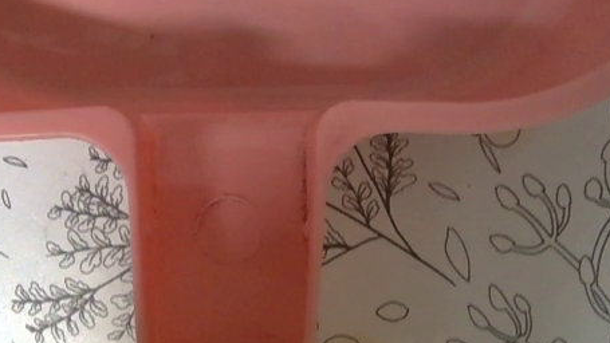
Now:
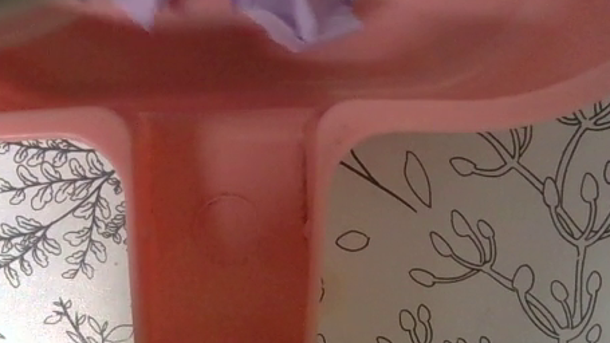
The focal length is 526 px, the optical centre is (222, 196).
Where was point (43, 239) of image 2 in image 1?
[91, 301]
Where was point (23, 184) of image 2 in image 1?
[73, 248]
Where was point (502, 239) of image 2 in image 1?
[537, 313]
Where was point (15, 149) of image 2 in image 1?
[66, 215]
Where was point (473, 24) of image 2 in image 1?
moved
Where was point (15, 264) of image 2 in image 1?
[62, 324]
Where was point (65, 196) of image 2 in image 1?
[113, 261]
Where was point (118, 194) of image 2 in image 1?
hidden
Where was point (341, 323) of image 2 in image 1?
out of view
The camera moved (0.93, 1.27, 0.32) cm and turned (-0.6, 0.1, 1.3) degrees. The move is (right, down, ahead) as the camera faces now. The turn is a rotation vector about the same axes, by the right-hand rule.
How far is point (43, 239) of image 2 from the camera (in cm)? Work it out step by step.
In image 1: (91, 301)
Lens distortion: small
Without the rotation = (91, 301) rotated by (0.6, -0.1, -1.3) degrees = (93, 298)
Parallax in y = 298 - 239 = 59 px
Pixels from centre = 298 - 196 = 102 px
Depth = (focal length · move down - pixels from centre · move ahead) / parallax = (526 · 1.27 - 102 · 0.32) / 59 = (668.02 - 32.64) / 59 = 635.38 / 59 = 10.8 cm
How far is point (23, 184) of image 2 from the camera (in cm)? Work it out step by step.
In image 1: (73, 248)
Lens distortion: small
Without the rotation = (73, 248) rotated by (0.6, -0.1, -1.3) degrees = (73, 246)
Parallax in y = 246 - 184 = 62 px
Pixels from centre = 246 - 196 = 50 px
Depth = (focal length · move down - pixels from centre · move ahead) / parallax = (526 · 1.27 - 50 · 0.32) / 62 = (668.02 - 16) / 62 = 652.02 / 62 = 10.5 cm
